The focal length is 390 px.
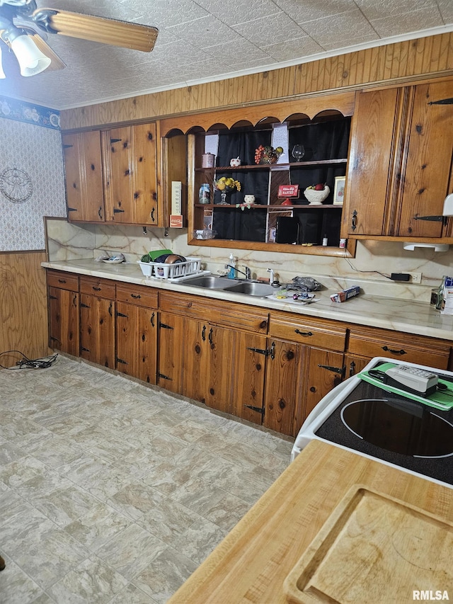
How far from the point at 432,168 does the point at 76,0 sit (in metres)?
2.09

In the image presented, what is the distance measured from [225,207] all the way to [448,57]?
6.23ft

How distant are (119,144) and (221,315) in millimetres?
1981

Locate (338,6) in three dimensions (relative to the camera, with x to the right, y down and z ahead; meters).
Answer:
(0.55, -1.44, 1.90)

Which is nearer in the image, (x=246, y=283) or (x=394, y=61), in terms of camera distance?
(x=394, y=61)

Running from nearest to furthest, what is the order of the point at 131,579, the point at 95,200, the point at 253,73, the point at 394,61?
the point at 131,579 < the point at 394,61 < the point at 253,73 < the point at 95,200

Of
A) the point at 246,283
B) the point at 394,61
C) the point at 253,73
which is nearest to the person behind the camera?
the point at 394,61

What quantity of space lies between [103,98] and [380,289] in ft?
9.69

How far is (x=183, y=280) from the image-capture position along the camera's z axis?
3.33 meters

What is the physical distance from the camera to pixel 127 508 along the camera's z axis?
2.06m

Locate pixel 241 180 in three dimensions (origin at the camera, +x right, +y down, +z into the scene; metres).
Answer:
(0.13, -1.06, 3.40)

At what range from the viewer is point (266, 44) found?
7.73 ft

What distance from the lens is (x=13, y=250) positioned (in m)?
3.83

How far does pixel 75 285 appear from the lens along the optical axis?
392cm

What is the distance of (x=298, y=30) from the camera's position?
7.11 feet

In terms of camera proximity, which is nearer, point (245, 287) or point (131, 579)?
point (131, 579)

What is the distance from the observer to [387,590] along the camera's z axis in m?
0.65

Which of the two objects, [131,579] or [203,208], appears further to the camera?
[203,208]

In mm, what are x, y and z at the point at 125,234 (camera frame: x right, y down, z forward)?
(-1107, -738, 4293)

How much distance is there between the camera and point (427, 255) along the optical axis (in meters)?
2.66

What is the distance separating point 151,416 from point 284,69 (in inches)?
105

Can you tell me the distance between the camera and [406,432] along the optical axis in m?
1.11

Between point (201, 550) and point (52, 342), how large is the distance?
3112 millimetres
